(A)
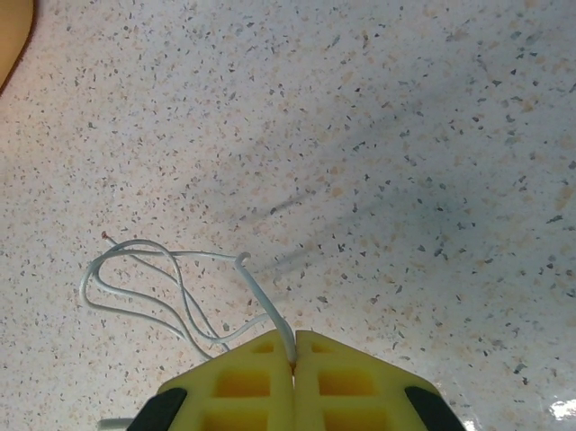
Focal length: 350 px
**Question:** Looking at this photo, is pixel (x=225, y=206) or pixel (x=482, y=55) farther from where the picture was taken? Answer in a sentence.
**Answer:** Of the pair pixel (x=225, y=206) and pixel (x=482, y=55), the one farther out is pixel (x=225, y=206).

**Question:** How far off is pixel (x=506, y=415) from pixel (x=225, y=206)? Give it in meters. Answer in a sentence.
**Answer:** The vector from pixel (x=225, y=206) to pixel (x=506, y=415) has a length of 0.136 metres.

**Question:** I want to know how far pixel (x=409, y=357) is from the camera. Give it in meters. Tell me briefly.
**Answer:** Pixel (x=409, y=357) lies at roughly 0.131 metres from the camera.

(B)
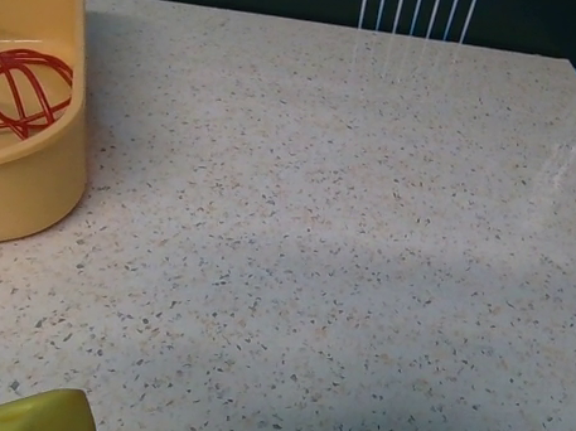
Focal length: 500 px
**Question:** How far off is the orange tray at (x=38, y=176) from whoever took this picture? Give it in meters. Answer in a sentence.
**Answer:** The distance between the lens and the orange tray at (x=38, y=176) is 0.246 metres.

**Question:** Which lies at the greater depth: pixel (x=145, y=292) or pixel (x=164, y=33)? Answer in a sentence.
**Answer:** As for pixel (x=145, y=292) and pixel (x=164, y=33), the farther away is pixel (x=164, y=33).

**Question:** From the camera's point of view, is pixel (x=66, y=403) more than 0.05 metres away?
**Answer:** yes

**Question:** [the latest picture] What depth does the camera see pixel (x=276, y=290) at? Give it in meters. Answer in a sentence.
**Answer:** The estimated depth of pixel (x=276, y=290) from the camera is 0.264 metres.

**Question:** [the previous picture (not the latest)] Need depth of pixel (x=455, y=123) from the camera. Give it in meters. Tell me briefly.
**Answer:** Along the camera's viewing axis, pixel (x=455, y=123) is 0.127 metres out.

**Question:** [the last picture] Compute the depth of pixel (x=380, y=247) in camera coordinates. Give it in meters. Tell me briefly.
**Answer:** By my estimate, pixel (x=380, y=247) is 0.292 metres from the camera.

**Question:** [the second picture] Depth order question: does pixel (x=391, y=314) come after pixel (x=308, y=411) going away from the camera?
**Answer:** yes

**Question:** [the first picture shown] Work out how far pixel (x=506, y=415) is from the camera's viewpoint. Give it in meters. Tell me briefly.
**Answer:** The picture puts pixel (x=506, y=415) at a depth of 0.118 metres.

